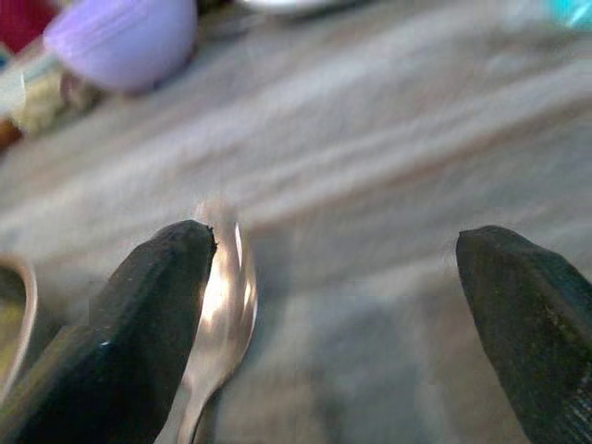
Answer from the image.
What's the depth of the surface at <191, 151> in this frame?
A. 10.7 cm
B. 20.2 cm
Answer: B. 20.2 cm
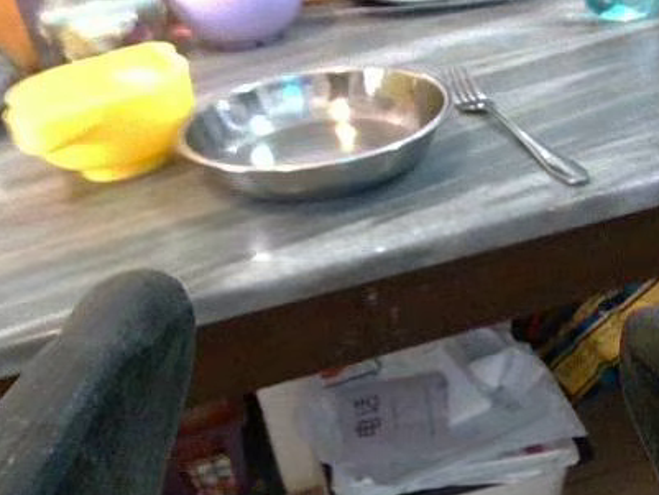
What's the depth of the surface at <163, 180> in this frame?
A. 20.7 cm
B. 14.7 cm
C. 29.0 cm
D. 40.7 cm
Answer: D. 40.7 cm
